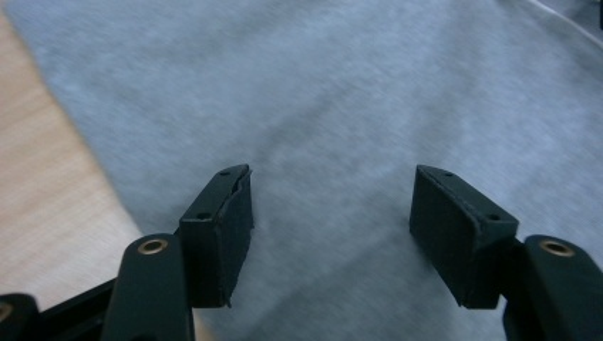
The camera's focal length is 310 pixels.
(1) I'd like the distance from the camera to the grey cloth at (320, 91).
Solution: 14.5 centimetres
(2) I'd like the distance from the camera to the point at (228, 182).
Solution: 8.7 centimetres
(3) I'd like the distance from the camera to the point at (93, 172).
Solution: 12.4 centimetres
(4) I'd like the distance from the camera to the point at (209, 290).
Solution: 7.2 centimetres
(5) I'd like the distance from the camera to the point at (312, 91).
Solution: 14.5 centimetres
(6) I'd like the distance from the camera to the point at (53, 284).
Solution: 10.6 centimetres
